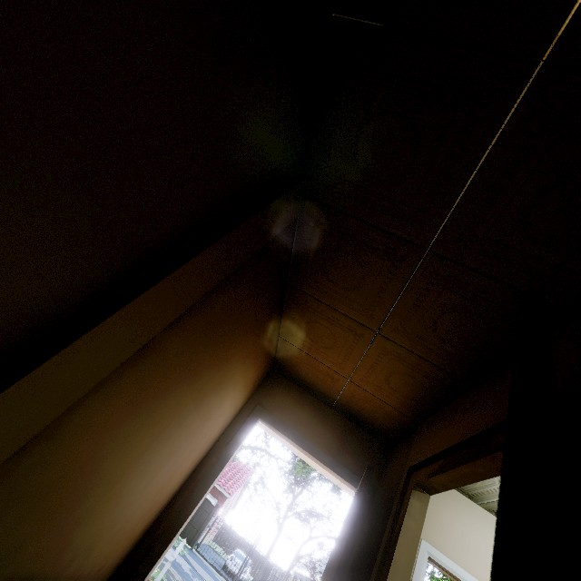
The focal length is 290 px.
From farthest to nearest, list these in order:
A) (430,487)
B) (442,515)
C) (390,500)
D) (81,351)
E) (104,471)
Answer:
1. (442,515)
2. (390,500)
3. (430,487)
4. (104,471)
5. (81,351)

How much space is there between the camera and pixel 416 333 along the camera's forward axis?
242 centimetres

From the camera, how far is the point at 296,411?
157 inches

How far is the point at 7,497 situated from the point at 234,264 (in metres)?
1.43

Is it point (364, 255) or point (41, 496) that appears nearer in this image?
point (41, 496)

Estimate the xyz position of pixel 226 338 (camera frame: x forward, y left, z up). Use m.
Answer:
(2.33, 0.51, -0.38)

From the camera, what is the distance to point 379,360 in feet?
9.52

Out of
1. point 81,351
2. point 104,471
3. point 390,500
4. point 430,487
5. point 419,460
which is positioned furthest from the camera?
point 390,500

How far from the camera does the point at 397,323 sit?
247 cm

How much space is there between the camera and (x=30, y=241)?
2.71ft

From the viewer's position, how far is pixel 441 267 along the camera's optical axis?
1952 millimetres

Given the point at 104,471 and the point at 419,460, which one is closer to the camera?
the point at 104,471

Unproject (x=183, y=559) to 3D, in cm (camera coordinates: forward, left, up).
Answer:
(1484, 545, -1375)

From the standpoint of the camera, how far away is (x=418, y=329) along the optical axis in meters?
2.38

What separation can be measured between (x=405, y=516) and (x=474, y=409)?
3.54 ft

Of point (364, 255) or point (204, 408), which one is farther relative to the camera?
point (204, 408)

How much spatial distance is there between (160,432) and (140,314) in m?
1.30

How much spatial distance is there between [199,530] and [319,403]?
69.7 feet

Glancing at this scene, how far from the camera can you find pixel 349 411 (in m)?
3.87

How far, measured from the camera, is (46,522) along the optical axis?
1.50m

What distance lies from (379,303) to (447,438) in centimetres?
120

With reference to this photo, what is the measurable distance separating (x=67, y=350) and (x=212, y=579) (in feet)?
70.2

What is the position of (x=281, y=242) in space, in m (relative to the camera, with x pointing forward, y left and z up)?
(2.37, 0.07, 0.39)
